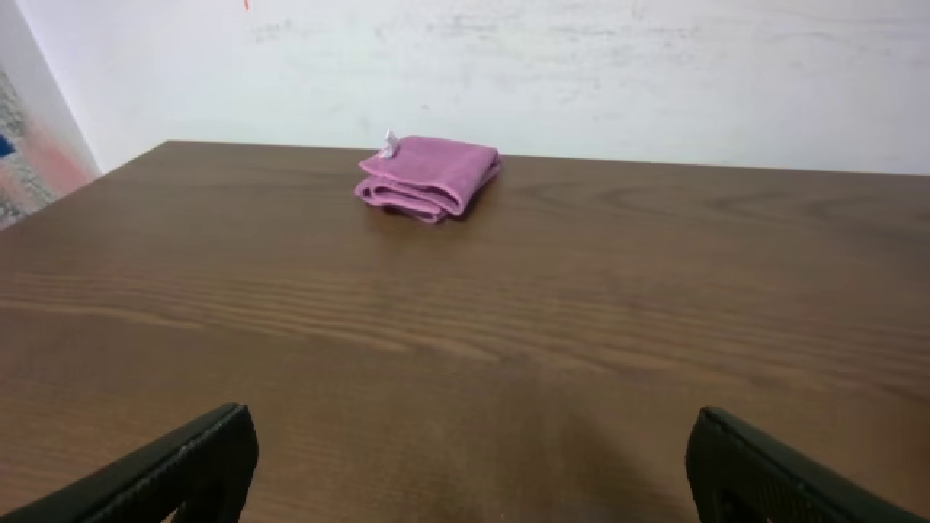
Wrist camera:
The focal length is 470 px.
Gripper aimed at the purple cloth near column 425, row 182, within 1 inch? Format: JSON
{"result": false}
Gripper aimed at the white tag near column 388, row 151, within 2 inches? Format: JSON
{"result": false}
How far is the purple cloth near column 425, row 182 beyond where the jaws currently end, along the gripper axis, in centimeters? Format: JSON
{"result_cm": 36.9}
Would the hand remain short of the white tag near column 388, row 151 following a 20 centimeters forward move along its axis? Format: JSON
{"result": true}
